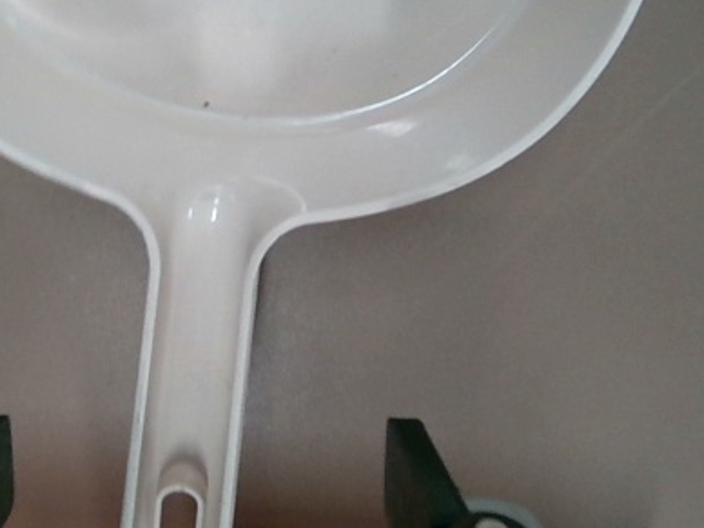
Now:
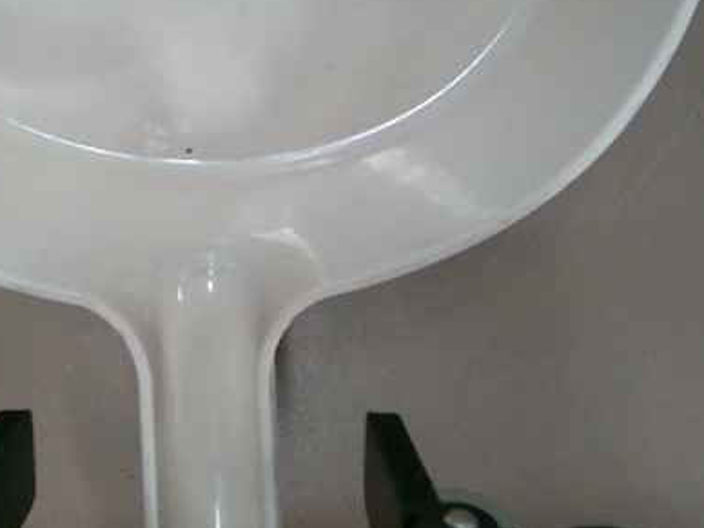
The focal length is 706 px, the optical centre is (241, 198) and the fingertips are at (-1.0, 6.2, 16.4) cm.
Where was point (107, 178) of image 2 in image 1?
[139, 116]
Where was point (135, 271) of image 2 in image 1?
[157, 186]
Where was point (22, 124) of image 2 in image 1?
[74, 62]
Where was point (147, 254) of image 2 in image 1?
[168, 177]
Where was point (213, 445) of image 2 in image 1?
[198, 341]
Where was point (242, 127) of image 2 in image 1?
[253, 91]
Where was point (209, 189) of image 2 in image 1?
[220, 137]
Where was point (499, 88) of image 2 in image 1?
[468, 88]
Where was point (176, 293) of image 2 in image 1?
[188, 212]
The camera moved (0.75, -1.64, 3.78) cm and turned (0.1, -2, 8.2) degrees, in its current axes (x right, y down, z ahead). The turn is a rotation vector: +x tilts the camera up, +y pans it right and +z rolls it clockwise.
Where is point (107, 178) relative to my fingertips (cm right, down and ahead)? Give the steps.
Match in image 1: (139, 116)
Lens distortion: small
Corrected for the turn = (139, 116) rotated by (-0.1, 2, -8.2) degrees = (153, 131)
Shift in y = 131 - 178 = -47 px
Pixels from centre = 131 - 198 = -67 px
Depth = (focal length * move down - pixels from centre * move ahead) / shift = (706 * (-1.64) - (-67) * 3.78) / (-47) = (-1157.84 - (-253.26)) / (-47) = -904.58 / (-47) = 19.2 cm
Right of the camera = (x - centre x) * depth / focal length = (107 - 241) * 19.2 / 706 = -3.6 cm
Down from the camera = (y - centre y) * depth / focal length = (178 - 198) * 19.2 / 706 = -0.5 cm
From the fingertips = (right, down, depth) - fingertips = (-3.6, -0.5, 19.2) - (-1.0, 6.2, 16.4) = (-2.6, -6.7, 2.8) cm
Between the fingers? no
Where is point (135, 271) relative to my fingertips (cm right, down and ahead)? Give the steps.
Match in image 1: (157, 186)
Lens distortion: small
Corrected for the turn = (157, 186) rotated by (-0.1, 2, -8.2) degrees = (181, 198)
Shift in y = 198 - 271 = -73 px
Pixels from centre = 198 - 198 = 0 px
Depth = (focal length * move down - pixels from centre * move ahead) / shift = (706 * (-1.64) - 0 * 3.78) / (-73) = (-1157.84 - 0) / (-73) = -1157.84 / (-73) = 15.9 cm
Right of the camera = (x - centre x) * depth / focal length = (135 - 241) * 15.9 / 706 = -2.4 cm
Down from the camera = (y - centre y) * depth / focal length = (271 - 198) * 15.9 / 706 = 1.6 cm
From the fingertips = (right, down, depth) - fingertips = (-2.4, 1.6, 15.9) - (-1.0, 6.2, 16.4) = (-1.4, -4.6, -0.5) cm
Between the fingers? no
